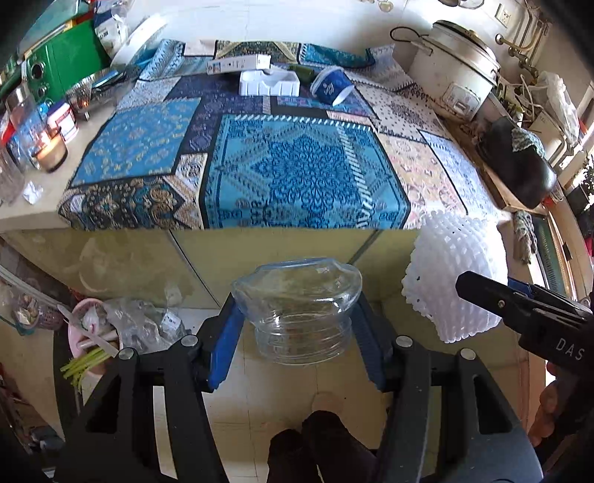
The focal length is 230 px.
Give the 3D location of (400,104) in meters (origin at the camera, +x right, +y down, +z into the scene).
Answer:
(0.250, -0.329, 0.446)

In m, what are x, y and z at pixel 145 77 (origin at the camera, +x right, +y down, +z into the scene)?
(-0.365, -0.390, 0.349)

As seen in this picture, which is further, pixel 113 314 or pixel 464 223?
pixel 113 314

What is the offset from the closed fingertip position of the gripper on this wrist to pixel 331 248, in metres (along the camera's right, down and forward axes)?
(0.060, -0.021, 0.270)

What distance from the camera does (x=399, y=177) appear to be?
29.3 cm

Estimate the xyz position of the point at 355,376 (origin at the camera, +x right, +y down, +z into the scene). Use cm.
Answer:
(24.7, 58.6, 83.3)

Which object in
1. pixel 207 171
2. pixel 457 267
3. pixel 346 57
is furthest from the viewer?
pixel 346 57

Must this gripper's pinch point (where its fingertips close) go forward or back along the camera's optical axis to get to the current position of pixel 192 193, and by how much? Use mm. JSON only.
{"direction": "forward", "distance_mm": 93}

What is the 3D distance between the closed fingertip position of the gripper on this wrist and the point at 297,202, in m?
0.135

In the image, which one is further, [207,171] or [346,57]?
[346,57]

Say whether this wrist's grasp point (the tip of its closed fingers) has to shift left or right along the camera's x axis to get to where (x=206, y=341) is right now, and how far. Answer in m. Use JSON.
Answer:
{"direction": "left", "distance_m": 0.034}

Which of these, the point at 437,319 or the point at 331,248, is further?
the point at 331,248

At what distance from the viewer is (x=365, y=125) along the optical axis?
0.347 m

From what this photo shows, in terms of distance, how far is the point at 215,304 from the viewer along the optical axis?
0.754m

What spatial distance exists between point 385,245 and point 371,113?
0.257 meters

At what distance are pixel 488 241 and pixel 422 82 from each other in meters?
0.558

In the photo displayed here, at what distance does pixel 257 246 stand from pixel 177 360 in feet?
1.007

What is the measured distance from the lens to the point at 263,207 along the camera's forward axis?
240 millimetres

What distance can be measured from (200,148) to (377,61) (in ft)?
1.753

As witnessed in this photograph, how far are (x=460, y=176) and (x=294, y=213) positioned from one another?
337 mm

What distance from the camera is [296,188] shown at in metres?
0.246

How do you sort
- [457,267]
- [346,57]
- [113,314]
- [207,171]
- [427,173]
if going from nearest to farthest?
[457,267], [207,171], [427,173], [346,57], [113,314]

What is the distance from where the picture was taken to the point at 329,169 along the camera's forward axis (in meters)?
0.273

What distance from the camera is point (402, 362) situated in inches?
2.51

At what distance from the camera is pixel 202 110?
0.996 feet

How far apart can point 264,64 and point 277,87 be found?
0.082 m

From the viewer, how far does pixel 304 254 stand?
0.413 metres
